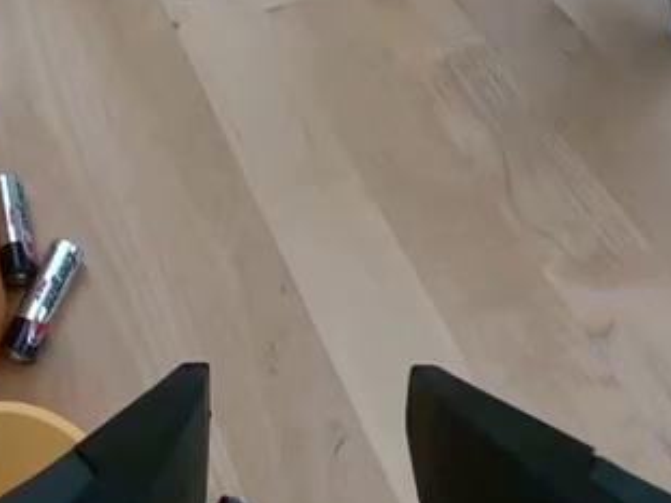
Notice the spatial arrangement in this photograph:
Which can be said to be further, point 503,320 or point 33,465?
point 503,320

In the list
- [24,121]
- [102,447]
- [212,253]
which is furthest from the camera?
[24,121]

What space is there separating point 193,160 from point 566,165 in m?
0.16

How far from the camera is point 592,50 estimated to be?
35.9 centimetres

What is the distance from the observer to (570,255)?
29.4cm

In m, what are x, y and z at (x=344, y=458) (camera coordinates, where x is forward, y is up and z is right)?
(0.242, -0.072, 0.002)

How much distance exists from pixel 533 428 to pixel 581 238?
228 mm

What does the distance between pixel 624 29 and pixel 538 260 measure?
0.496 ft

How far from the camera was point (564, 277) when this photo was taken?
289 millimetres

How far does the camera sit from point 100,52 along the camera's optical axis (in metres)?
0.34

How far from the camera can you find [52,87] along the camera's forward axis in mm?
324

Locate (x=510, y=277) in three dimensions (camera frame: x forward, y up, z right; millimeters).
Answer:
(287, -10, 68)

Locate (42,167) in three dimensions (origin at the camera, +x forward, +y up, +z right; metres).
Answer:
(0.298, 0.038, -0.131)

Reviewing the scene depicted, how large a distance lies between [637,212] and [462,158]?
7.5 cm

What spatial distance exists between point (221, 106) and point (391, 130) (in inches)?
3.13

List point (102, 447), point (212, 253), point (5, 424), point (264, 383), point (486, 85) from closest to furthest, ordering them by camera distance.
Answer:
point (102, 447)
point (5, 424)
point (264, 383)
point (212, 253)
point (486, 85)

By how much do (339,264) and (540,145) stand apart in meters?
0.11

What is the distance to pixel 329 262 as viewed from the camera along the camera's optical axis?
284 millimetres

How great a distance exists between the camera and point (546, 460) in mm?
76

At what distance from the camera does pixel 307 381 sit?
0.26 metres

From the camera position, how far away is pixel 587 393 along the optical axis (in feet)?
0.86

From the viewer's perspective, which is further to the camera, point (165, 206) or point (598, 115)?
point (598, 115)

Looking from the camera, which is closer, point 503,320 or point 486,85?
point 503,320
